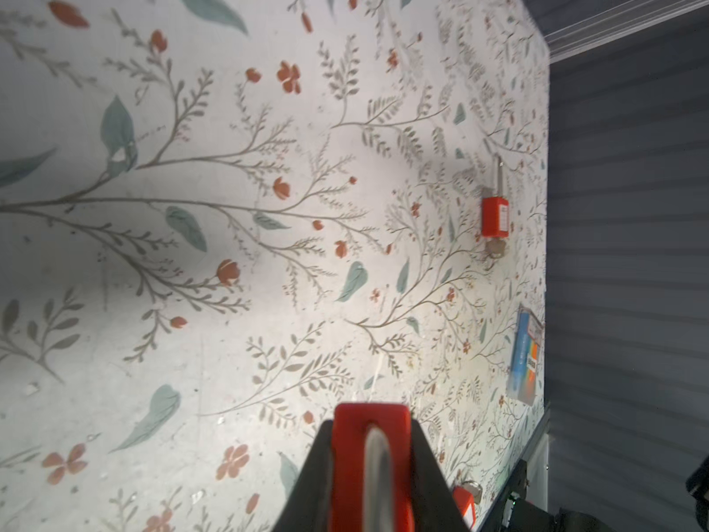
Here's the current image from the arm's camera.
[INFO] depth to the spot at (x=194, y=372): 14 cm
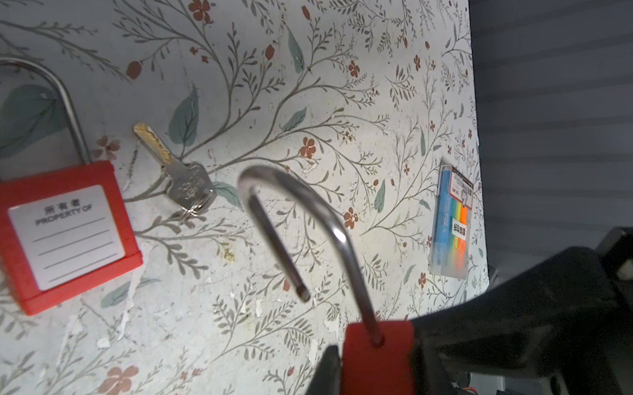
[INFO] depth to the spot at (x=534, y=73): 50 cm
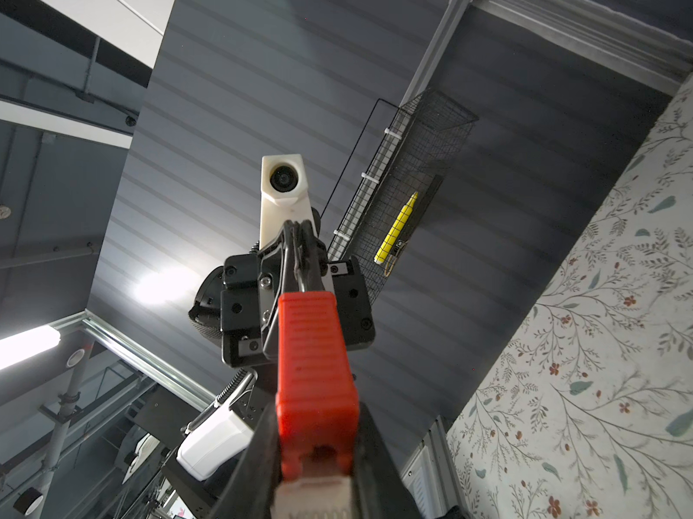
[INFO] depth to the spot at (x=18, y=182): 186 cm
